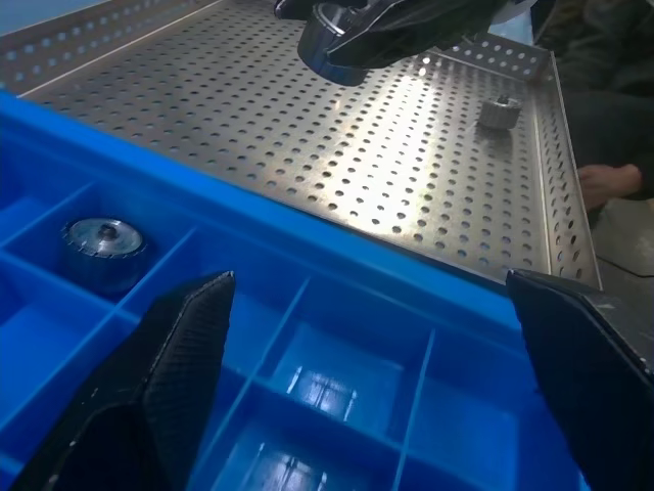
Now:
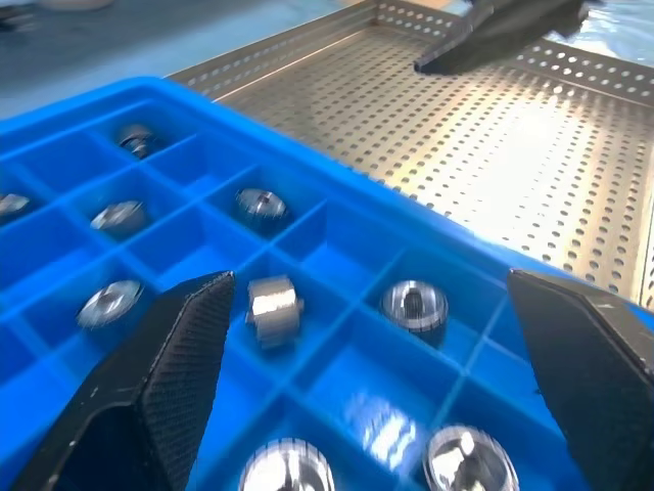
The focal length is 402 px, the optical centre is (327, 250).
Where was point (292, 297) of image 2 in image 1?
hidden
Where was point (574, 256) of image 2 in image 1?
[482, 247]
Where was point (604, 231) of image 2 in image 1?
[504, 216]
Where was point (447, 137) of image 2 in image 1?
[335, 122]
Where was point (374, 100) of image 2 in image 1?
[250, 82]
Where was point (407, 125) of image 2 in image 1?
[289, 110]
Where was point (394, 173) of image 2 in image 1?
[282, 170]
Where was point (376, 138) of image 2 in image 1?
[256, 128]
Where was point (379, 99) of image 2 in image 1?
[256, 81]
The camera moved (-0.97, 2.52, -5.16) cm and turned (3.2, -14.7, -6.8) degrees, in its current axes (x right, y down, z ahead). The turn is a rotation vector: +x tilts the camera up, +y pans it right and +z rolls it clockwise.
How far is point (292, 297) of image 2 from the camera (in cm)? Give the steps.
In image 1: hidden, so can't triangulate
Estimated depth ≈ 19.9 cm
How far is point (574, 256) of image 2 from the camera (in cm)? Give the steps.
In image 1: (482, 247)
Lens distortion: small
Without the rotation = (482, 247) rotated by (-3.2, 14.7, 6.8) degrees = (615, 299)
Parallax in y = 299 − 256 = 43 px
Pixels from centre = 299 − 250 = 49 px
Depth = (focal length × move down − pixels from centre × move ahead) / parallax = (402 × 2.52 − 49 × (-5.16)) / 43 = (1013.04 − (-252.84)) / 43 = 1265.88 / 43 = 29.4 cm
